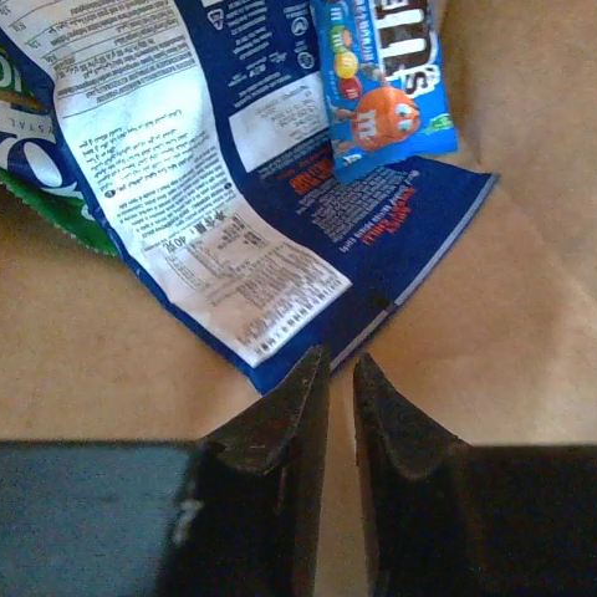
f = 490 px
Question: If the aim is to nudge the green-edged packet at (50,205) so it ends up further from the dark blue packet at (386,224), should the gripper contact the green-edged packet at (50,205) on its left or right side from the camera's perspective? Format: JSON
Answer: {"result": "right"}

Question: If only the green-edged packet at (50,205) can be moved, which way, left or right, should it go in the camera image to line up with the gripper? Format: JSON
Answer: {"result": "right"}

